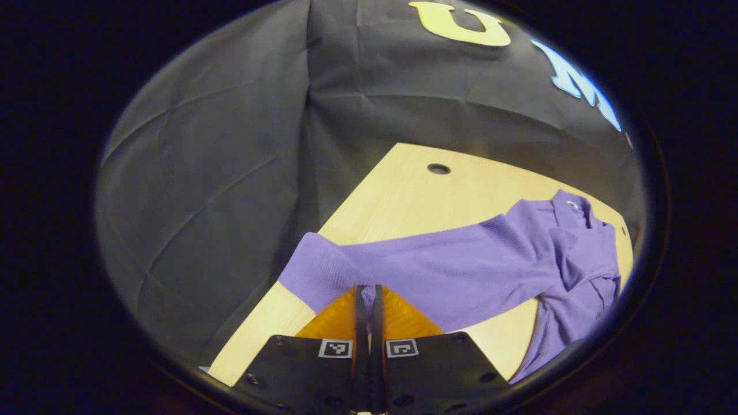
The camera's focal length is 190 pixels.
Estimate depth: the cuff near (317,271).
0.178 meters
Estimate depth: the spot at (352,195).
0.347 meters
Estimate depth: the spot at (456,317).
0.150 meters
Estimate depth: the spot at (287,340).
0.062 meters
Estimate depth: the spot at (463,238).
0.229 meters
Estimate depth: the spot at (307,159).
0.782 meters
